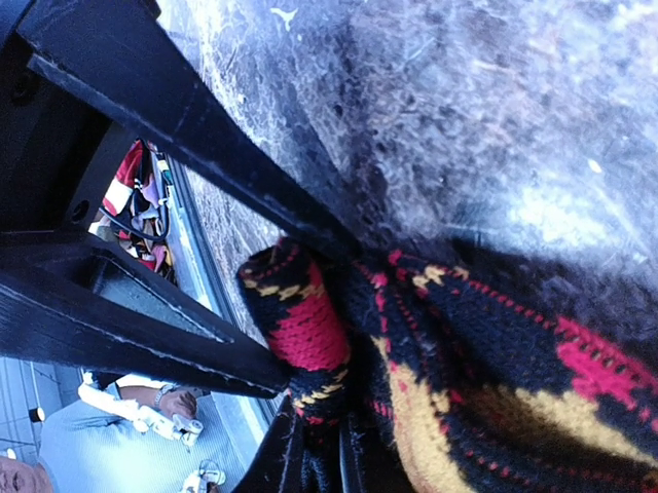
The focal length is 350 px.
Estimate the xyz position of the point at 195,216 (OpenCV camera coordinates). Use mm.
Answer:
(-99, -24, 270)

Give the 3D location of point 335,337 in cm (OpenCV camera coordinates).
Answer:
(0.3, 1.8, 6.8)

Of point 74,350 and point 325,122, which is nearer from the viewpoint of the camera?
point 74,350

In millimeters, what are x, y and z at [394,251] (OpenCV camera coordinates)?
(15, 1, 70)

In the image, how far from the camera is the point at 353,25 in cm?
6.1

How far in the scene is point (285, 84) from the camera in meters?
0.092

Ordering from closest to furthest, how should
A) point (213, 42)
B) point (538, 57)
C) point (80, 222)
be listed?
1. point (538, 57)
2. point (80, 222)
3. point (213, 42)

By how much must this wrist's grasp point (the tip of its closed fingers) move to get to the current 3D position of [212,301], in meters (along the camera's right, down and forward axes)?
(-0.091, -0.005, 0.193)

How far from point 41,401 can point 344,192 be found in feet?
14.801

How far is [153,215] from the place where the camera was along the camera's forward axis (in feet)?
1.952

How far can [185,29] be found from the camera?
19.0cm

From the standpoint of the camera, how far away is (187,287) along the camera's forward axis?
1.420 feet

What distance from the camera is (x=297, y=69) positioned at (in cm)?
8.4

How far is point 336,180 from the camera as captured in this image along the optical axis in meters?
0.082

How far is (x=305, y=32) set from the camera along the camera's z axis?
77mm

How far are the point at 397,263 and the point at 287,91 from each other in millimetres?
60

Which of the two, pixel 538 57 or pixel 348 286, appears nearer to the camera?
pixel 538 57

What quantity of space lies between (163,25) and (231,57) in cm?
22.4

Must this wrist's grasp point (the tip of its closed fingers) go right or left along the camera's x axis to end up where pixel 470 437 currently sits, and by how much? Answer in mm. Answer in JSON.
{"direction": "right", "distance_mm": 18}

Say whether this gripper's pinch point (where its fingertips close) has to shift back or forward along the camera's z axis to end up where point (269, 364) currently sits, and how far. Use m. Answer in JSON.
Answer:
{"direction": "back", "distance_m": 0.019}

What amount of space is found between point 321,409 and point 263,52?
103 mm

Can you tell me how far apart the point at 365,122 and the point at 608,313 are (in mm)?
55

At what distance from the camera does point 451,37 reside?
0.144 feet

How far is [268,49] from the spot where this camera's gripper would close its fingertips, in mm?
113

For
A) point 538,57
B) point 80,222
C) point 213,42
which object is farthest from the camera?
point 213,42

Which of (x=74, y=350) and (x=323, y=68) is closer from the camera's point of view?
(x=74, y=350)

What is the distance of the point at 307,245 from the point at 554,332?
0.045 m
